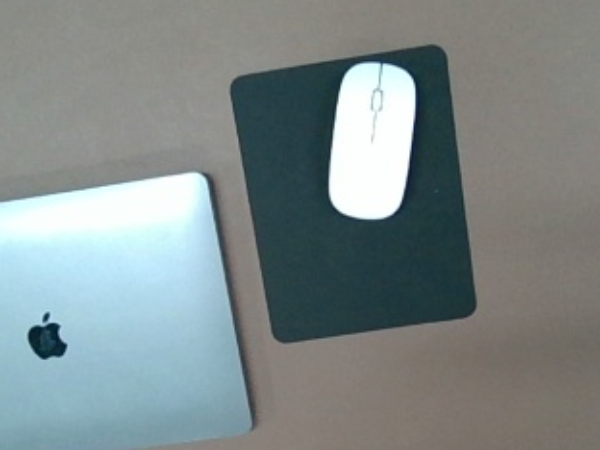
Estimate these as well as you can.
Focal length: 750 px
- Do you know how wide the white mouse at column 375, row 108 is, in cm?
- 5.7 centimeters
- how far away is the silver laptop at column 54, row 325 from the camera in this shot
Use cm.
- 59.4 centimeters
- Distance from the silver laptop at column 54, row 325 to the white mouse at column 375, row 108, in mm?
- 305 millimeters
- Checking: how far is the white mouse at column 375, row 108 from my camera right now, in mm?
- 543 millimeters
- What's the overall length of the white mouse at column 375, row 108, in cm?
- 11.3 centimeters
